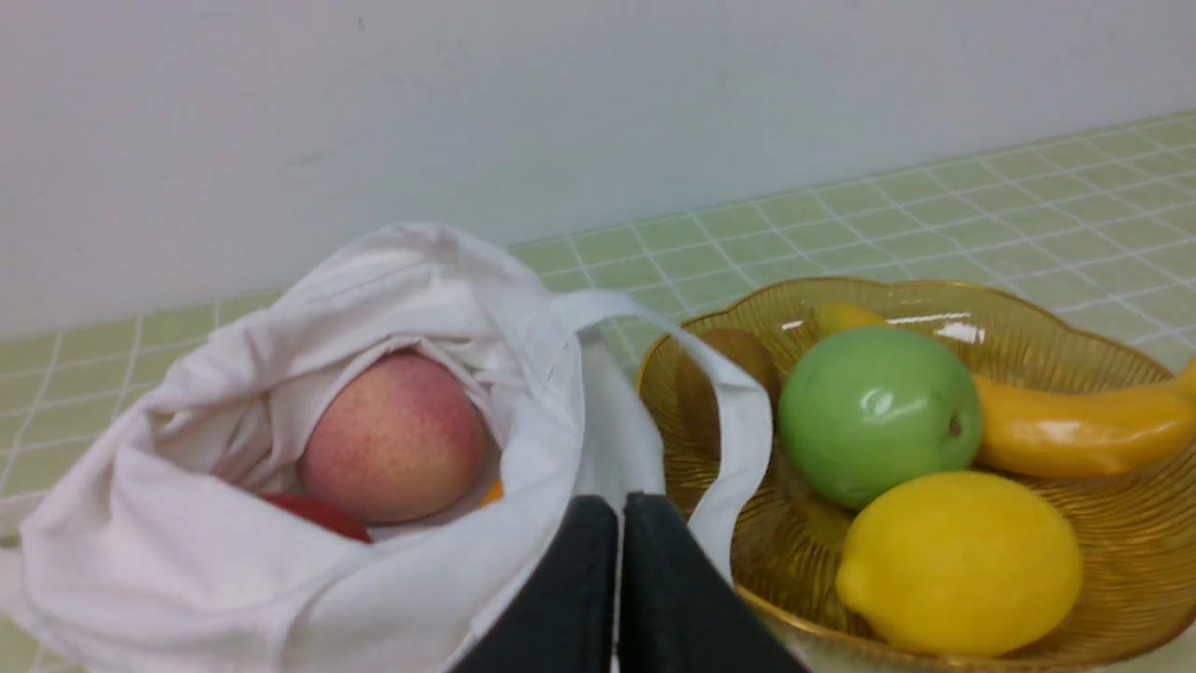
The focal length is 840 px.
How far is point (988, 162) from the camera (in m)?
0.667
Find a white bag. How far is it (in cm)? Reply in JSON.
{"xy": [186, 571], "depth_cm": 23.2}
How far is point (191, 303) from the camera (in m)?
0.564
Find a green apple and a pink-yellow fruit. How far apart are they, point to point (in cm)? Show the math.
Green apple: at (876, 414), depth ≈ 32.8 cm
Pink-yellow fruit: at (394, 436), depth ≈ 34.1 cm
Gap in the image plane ≈ 19.1 cm
Depth gap = 34.1 − 32.8 = 1.3 cm
Straight-line distance = √(gap in the image plane² + depth gap²) = √(19.1² + 1.3²) = 19.1 cm
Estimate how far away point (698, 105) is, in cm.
59.7
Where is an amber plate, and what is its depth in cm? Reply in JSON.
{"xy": [1136, 552], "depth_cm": 33.7}
